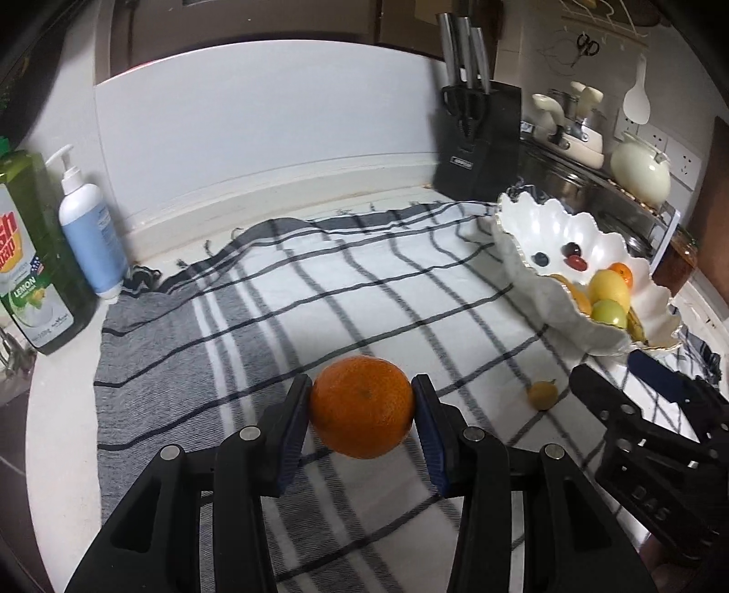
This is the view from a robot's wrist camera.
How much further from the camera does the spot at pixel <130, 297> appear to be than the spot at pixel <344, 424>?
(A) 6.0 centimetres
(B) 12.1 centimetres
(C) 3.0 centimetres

B

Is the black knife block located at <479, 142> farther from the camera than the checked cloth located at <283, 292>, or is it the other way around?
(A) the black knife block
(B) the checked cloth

A

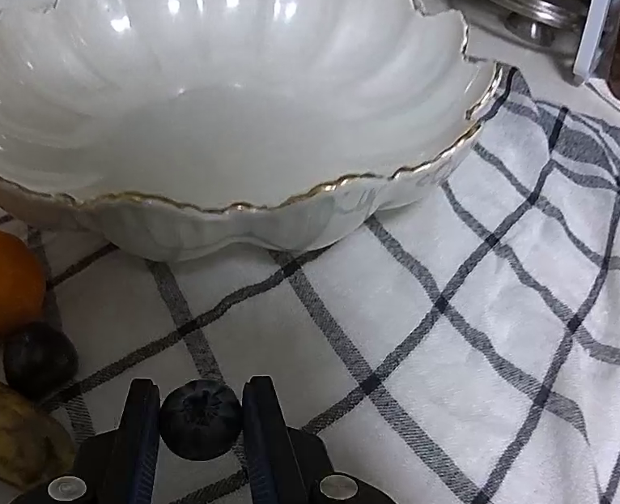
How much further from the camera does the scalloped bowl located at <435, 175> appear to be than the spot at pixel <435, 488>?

3.0 centimetres

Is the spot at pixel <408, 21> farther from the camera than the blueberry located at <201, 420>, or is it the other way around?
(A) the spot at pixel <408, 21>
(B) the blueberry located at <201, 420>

A

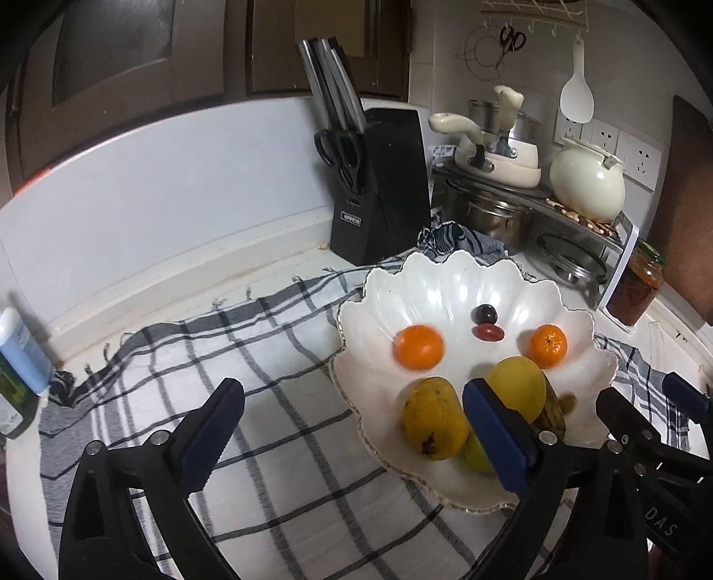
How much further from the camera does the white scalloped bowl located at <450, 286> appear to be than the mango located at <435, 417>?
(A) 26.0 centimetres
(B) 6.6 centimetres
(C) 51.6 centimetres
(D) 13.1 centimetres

D

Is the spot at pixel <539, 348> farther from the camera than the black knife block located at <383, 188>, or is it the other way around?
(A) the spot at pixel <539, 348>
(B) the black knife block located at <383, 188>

B

